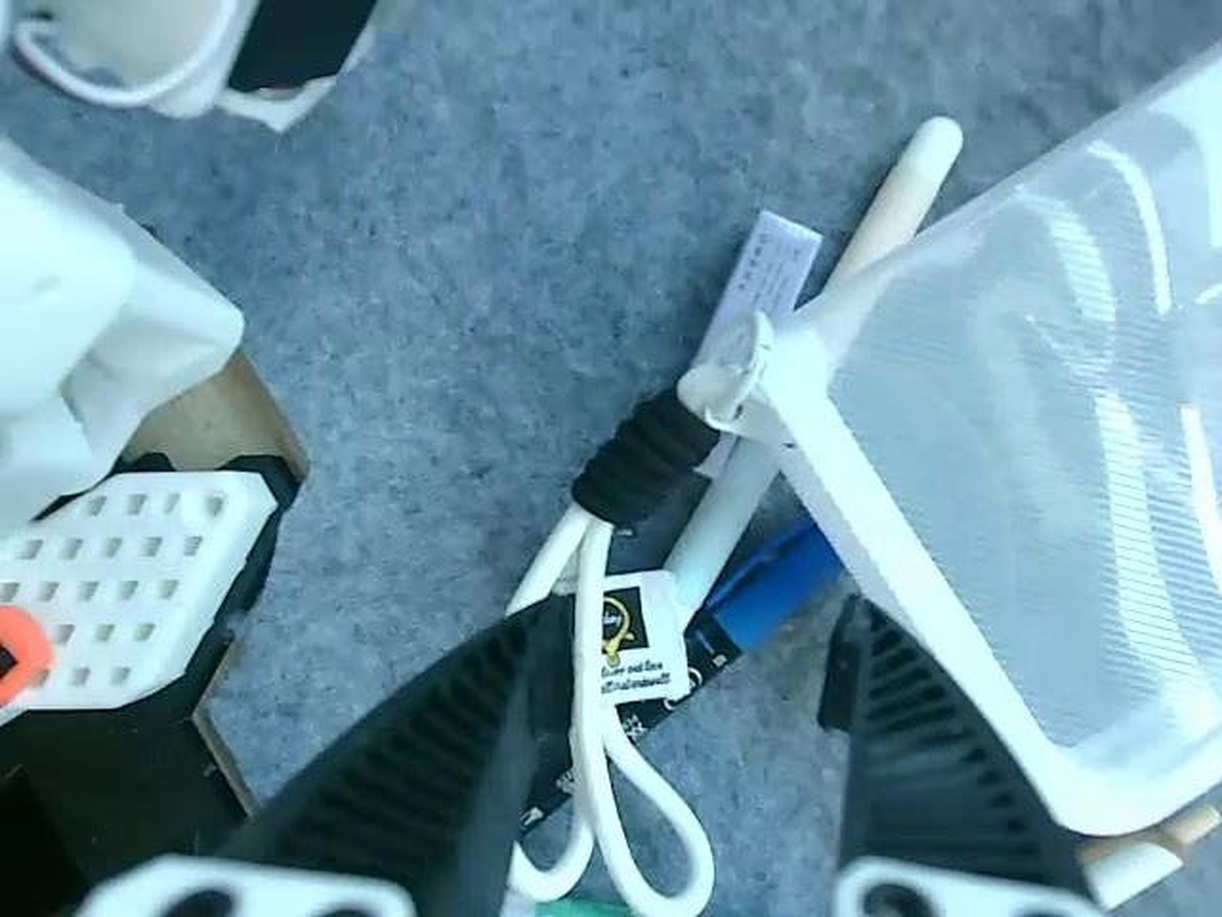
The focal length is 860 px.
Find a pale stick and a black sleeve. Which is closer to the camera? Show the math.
Pale stick: pixel (900, 191), depth ≈ 20.1 cm
Black sleeve: pixel (646, 465), depth ≈ 17.6 cm
Compare the depths: 17.6 < 20.1
Answer: black sleeve
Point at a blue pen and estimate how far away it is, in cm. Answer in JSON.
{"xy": [772, 575], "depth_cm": 19.5}
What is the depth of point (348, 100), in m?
0.211
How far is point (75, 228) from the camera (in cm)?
12.8
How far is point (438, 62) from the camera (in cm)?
21.1
